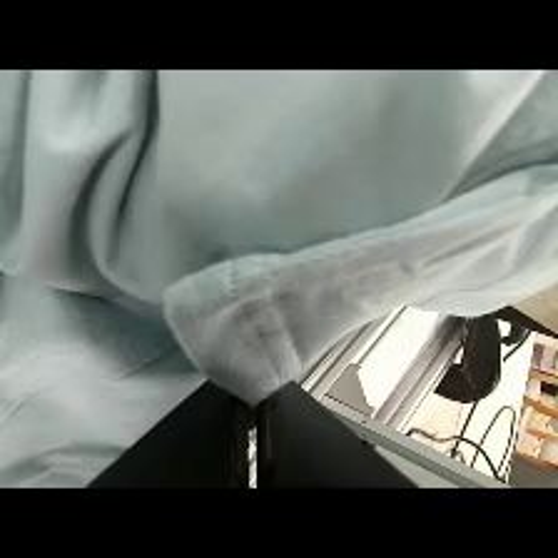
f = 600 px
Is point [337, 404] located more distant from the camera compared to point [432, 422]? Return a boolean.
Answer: false
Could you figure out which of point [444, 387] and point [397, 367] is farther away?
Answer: point [444, 387]
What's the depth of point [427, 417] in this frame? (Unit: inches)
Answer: about 22.1 in
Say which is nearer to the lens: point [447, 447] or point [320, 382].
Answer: point [320, 382]
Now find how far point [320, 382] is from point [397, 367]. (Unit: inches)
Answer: about 5.1 in
